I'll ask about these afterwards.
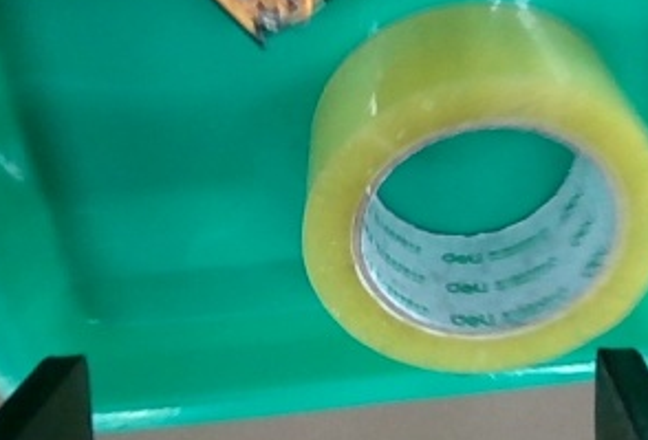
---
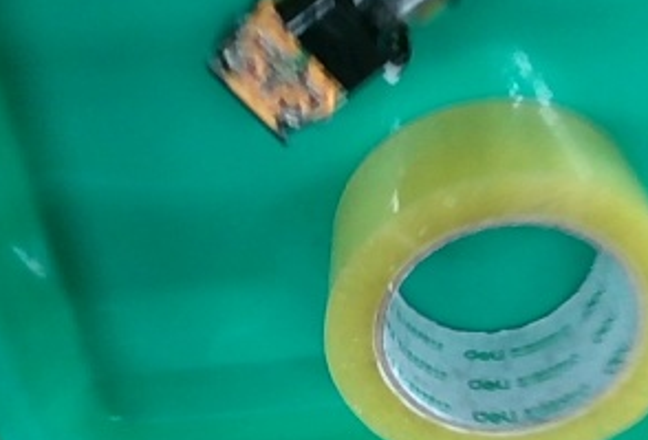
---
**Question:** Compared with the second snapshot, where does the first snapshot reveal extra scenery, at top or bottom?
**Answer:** Bottom

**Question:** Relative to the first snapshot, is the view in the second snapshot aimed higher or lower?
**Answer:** Higher

